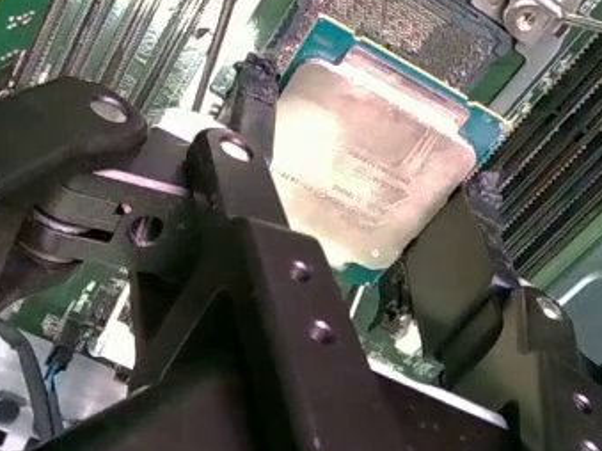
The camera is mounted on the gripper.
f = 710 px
the surface at column 382, row 309 camera distance ... 21.6 centimetres
range to the surface at column 348, row 219 ... 15.5 centimetres
larger camera distance the surface at column 324, row 437 or the surface at column 128, row 86 ... The surface at column 128, row 86
distance between the surface at column 382, row 309 and the surface at column 517, row 123 ... 6.8 centimetres
the surface at column 517, row 123 range from camera ... 19.2 centimetres
the surface at column 411, row 269 camera range ... 15.7 centimetres
distance between the surface at column 348, row 219 and the surface at column 498, row 210 ... 3.2 centimetres
